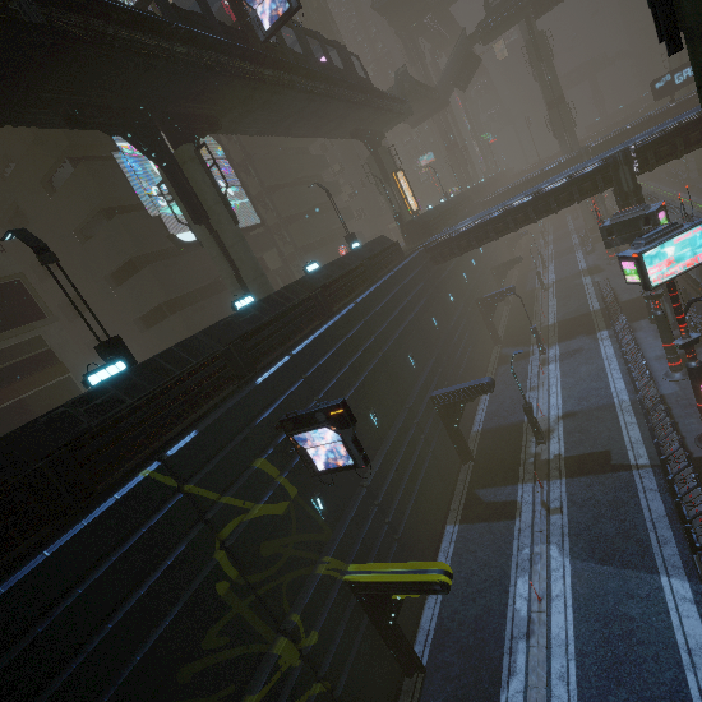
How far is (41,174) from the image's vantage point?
2396 centimetres

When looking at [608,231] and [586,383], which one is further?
[586,383]

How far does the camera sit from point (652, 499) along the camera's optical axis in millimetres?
15995

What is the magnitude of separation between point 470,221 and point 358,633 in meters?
25.1

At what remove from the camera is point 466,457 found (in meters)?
24.1

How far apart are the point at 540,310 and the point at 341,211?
23.7 m

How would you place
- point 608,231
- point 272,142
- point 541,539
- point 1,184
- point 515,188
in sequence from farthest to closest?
point 515,188, point 272,142, point 1,184, point 608,231, point 541,539

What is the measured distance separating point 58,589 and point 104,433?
129 inches

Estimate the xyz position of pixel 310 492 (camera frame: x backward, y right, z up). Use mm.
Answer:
(-13608, -1343, -4766)

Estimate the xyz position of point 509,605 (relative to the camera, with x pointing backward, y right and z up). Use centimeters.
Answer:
(-1486, 599, -958)

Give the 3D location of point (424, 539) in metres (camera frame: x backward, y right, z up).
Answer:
(-18.56, 3.42, -8.76)

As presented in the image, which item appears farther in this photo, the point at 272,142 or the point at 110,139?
the point at 272,142

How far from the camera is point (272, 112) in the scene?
24828mm

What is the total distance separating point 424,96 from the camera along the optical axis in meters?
51.0

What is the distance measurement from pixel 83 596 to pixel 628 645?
14821 millimetres

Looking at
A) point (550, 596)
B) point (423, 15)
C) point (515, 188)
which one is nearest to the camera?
point (550, 596)

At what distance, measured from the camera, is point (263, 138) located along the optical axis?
3726cm

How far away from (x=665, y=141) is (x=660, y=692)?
2570 cm

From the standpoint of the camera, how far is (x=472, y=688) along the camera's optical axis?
12.9 meters

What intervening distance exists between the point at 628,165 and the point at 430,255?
503 inches

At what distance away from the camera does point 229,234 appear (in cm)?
1880

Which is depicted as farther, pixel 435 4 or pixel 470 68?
pixel 435 4

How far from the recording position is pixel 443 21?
7373 centimetres
